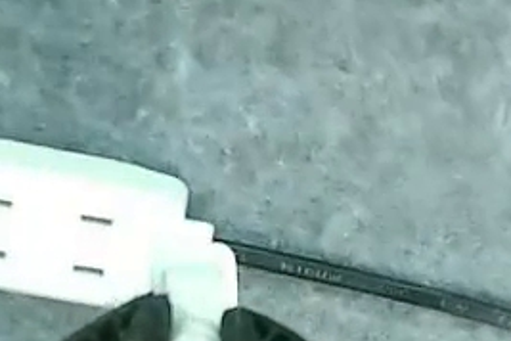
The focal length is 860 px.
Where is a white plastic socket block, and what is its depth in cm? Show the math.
Pixel: (56, 225)
Opposite edges: (66, 300), (92, 157)
Size in the image = sqrt((92 - 66)**2 + (300 - 157)**2) = 145 px
Physical size ~ 3.2 cm
Distance = focal length * physical size / size in the image = 860 * 3.2 / 145 = 19.0 cm
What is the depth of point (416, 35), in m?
0.189
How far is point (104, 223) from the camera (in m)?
0.186
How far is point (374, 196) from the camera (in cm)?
19.9
